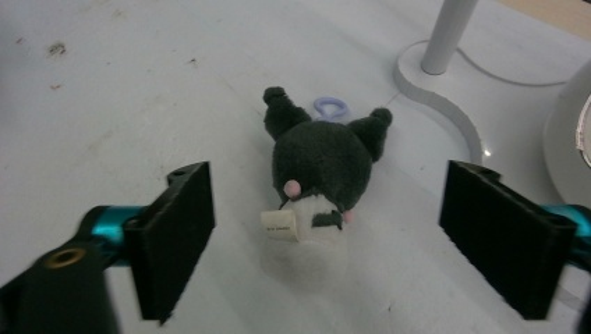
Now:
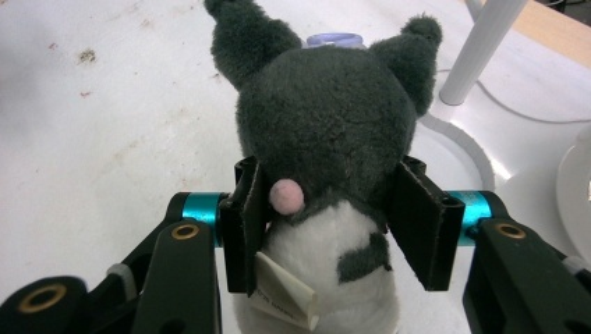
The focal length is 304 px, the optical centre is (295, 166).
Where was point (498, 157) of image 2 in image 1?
[484, 123]
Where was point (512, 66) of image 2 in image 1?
[492, 34]
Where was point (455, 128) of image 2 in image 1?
[438, 98]
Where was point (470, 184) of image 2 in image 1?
[457, 152]
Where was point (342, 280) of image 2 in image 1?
[313, 225]
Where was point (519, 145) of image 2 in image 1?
[504, 110]
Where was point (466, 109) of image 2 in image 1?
[448, 77]
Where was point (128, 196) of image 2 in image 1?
[104, 187]
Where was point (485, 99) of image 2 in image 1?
[468, 67]
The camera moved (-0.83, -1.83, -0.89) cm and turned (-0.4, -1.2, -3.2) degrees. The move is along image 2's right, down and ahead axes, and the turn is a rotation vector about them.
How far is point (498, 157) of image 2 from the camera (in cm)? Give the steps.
Same point in image 1: (484, 123)
Lens distortion: small
With the camera's turn undone = (484, 123) rotated by (0.4, 1.2, 3.2) degrees = (495, 131)
Disparity in y = 131 - 157 = -26 px
Pixels from centre = 131 - 166 = -35 px
Depth = (focal length * move down - pixels from centre * move ahead) / disparity = (304 * (-1.83) - (-35) * (-0.89)) / (-26) = (-556.32 - 31.15) / (-26) = -587.47 / (-26) = 22.6 cm
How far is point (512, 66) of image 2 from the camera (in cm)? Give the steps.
Same point in image 1: (492, 34)
Lens distortion: small
With the camera's turn undone = (492, 34) rotated by (0.4, 1.2, 3.2) degrees = (509, 41)
Disparity in y = 41 - 66 = -25 px
Pixels from centre = 41 - 166 = -125 px
Depth = (focal length * move down - pixels from centre * move ahead) / disparity = (304 * (-1.83) - (-125) * (-0.89)) / (-25) = (-556.32 - 111.25) / (-25) = -667.57 / (-25) = 26.7 cm
